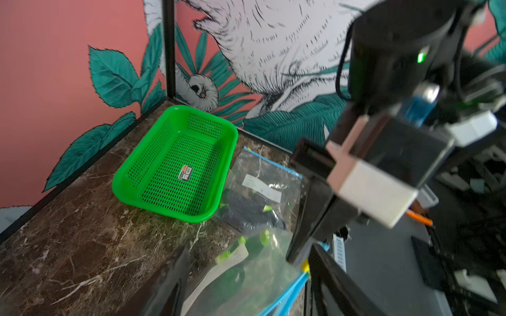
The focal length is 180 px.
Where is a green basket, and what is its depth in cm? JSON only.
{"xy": [190, 138], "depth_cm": 69.6}
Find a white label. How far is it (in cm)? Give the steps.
Location: (252, 182)
Endpoints: (244, 178), (280, 197)
Size in the image = √((280 − 244)² + (197 − 178)²) = 41 px
Physical size ≈ 13.8 cm
Distance from the camera = focal length × physical size / size in the image = 180 × 13.8 / 41 = 60.6 cm
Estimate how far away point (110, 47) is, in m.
0.508
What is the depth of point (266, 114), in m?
0.786
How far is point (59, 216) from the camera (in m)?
0.439
